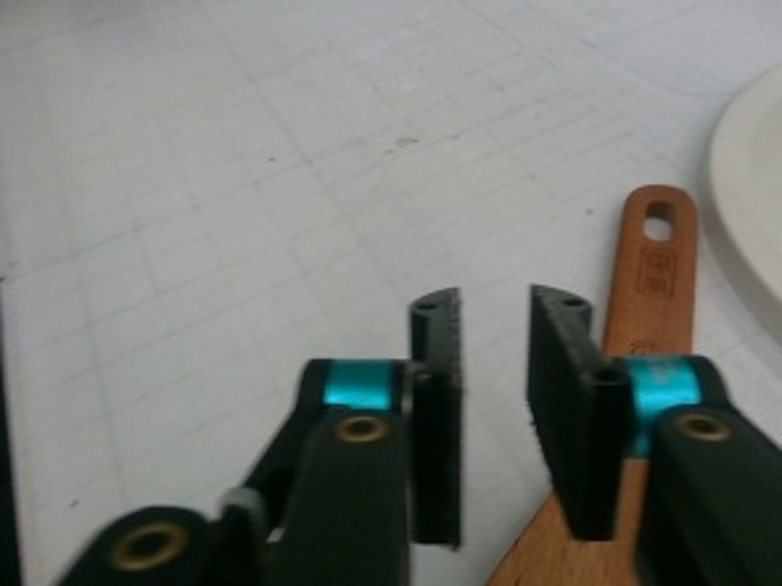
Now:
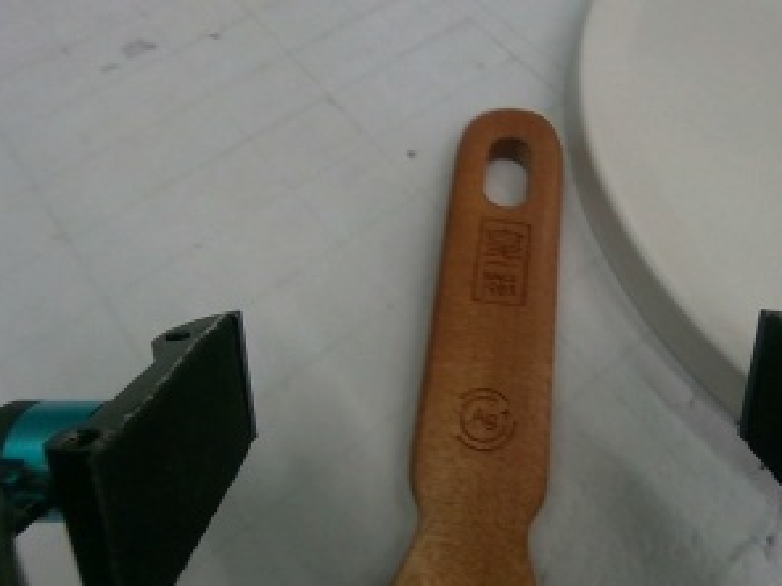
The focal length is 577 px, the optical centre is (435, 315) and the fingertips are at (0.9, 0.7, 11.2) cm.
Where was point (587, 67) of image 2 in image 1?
[715, 160]
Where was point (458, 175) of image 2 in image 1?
[624, 221]
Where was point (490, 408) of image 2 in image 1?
[651, 352]
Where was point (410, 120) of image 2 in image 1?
[588, 190]
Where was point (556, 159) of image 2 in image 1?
[693, 216]
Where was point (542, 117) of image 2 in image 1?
[683, 190]
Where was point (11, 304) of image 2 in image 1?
[333, 279]
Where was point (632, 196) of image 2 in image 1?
[749, 238]
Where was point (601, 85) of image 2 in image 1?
[725, 172]
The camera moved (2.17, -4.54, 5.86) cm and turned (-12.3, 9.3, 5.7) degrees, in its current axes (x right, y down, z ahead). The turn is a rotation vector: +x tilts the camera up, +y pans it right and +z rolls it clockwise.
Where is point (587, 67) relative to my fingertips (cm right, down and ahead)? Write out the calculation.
Match in image 1: (715, 160)
Lens distortion: small
Corrected for the turn = (715, 160) rotated by (12.3, -9.3, -5.7) degrees = (603, 8)
Shift in y = 8 - 67 = -59 px
Pixels from centre = 8 - 315 = -307 px
Depth = (focal length * move down - pixels from centre * move ahead) / shift = (577 * (-4.54) - (-307) * 5.86) / (-59) = (-2619.58 - (-1799.02)) / (-59) = -820.56 / (-59) = 13.9 cm
Right of the camera = (x - centre x) * depth / focal length = (587 - 435) * 13.9 / 577 = 3.7 cm
Down from the camera = (y - centre y) * depth / focal length = (67 - 315) * 13.9 / 577 = -6.0 cm
From the fingertips = (right, down, depth) - fingertips = (3.7, -6.0, 13.9) - (0.9, 0.7, 11.2) = (2.8, -6.7, 2.7) cm
If I closed now, would that point be between the fingertips? no
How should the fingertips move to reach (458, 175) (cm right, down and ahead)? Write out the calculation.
Match in image 1: (624, 221)
Lens distortion: small
Corrected for the turn = (624, 221) rotated by (12.3, -9.3, -5.7) degrees = (516, 79)
Shift in y = 79 - 175 = -96 px
Pixels from centre = 79 - 315 = -236 px
Depth = (focal length * move down - pixels from centre * move ahead) / shift = (577 * (-4.54) - (-236) * 5.86) / (-96) = (-2619.58 - (-1382.96)) / (-96) = -1236.62 / (-96) = 12.9 cm
Right of the camera = (x - centre x) * depth / focal length = (458 - 435) * 12.9 / 577 = 0.5 cm
Down from the camera = (y - centre y) * depth / focal length = (175 - 315) * 12.9 / 577 = -3.1 cm
From the fingertips = (right, down, depth) - fingertips = (0.5, -3.1, 12.9) - (0.9, 0.7, 11.2) = (-0.4, -3.8, 1.7) cm
If I closed now, would that point be between the fingertips? no
